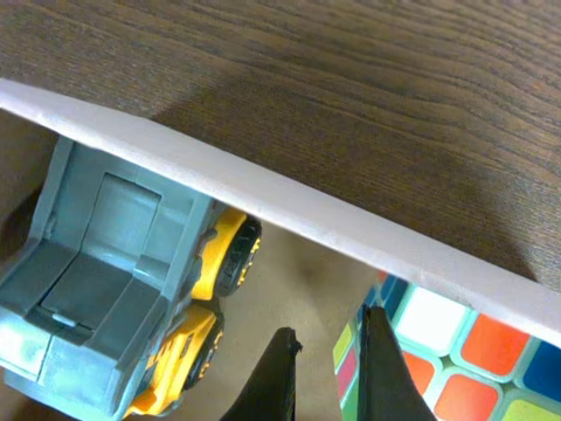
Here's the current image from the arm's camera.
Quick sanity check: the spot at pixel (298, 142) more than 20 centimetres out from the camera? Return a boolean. False
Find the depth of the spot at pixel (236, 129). 16.7 centimetres.
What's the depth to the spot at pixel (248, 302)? 17.2 centimetres.
